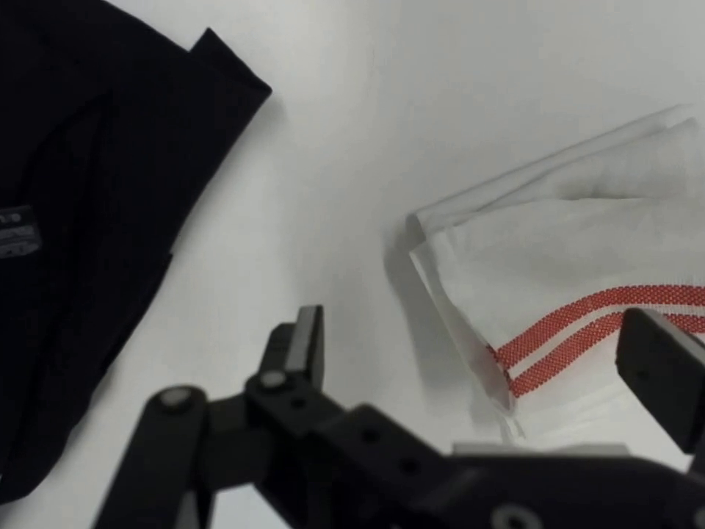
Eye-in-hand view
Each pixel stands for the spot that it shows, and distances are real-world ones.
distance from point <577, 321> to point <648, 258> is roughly 0.041 metres
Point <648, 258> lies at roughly 0.238 metres from the camera.
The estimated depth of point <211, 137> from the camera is 0.243 metres.
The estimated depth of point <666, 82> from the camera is 0.259 metres.
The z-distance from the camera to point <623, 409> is 0.316 metres.
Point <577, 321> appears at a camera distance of 0.247 metres.
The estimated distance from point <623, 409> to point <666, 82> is 0.184 metres.
